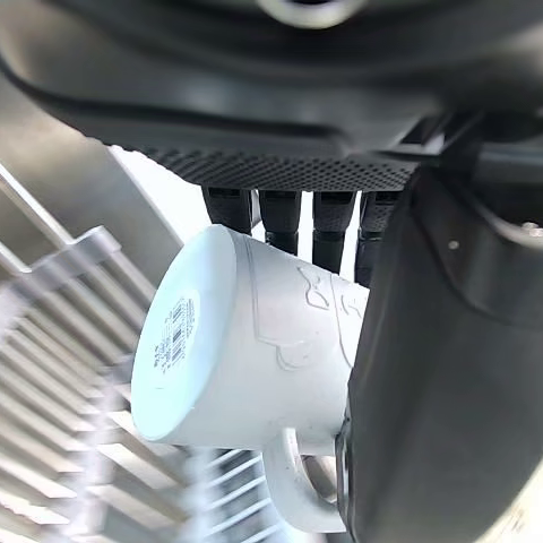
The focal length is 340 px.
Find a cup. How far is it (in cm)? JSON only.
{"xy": [239, 351], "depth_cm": 8.3}
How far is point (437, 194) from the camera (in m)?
0.048
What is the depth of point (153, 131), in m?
0.054
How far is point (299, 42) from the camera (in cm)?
4.0
